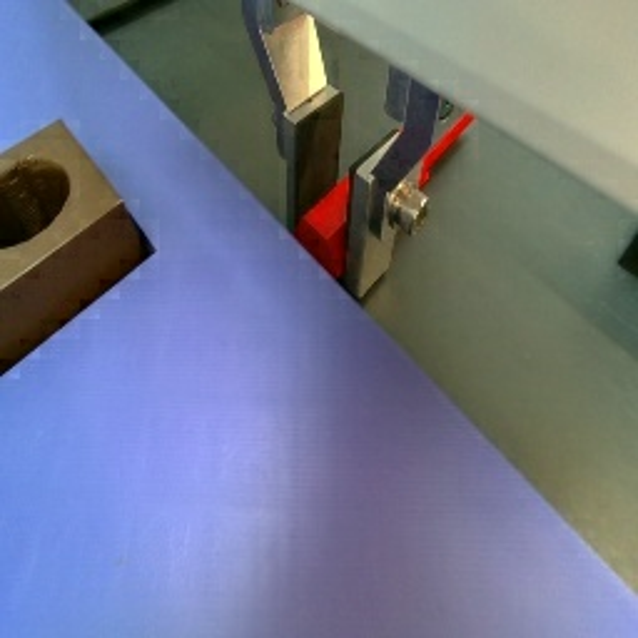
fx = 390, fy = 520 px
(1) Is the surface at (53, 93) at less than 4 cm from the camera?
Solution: Nope
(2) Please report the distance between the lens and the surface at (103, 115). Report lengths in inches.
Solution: 4.2 in
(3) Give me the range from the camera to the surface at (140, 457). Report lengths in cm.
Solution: 6.4 cm
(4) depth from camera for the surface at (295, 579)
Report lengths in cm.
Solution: 5.6 cm
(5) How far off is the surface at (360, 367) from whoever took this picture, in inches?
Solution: 2.8 in
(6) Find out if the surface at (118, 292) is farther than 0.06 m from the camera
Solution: Yep
